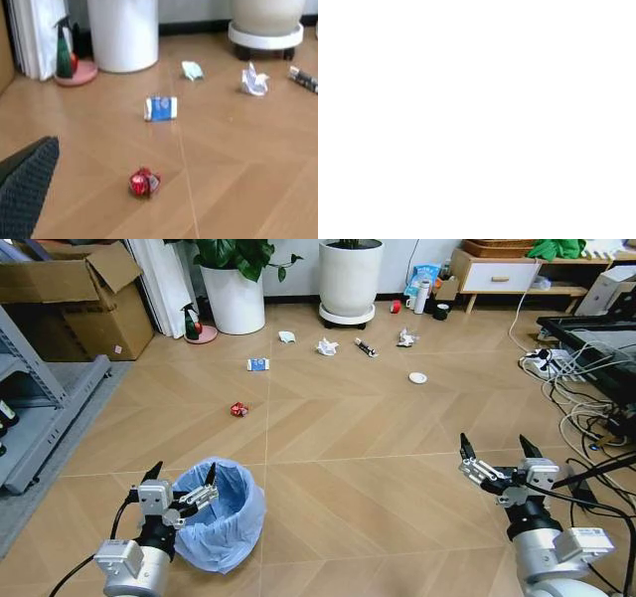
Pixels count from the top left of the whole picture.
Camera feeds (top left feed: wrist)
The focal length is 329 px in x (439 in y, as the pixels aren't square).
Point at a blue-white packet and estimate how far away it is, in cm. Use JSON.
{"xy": [161, 108], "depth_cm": 125.3}
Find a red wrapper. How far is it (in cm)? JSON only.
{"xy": [143, 183], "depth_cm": 91.3}
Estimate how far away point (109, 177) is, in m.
1.01
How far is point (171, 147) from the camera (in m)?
1.12
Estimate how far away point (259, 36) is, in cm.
164.1
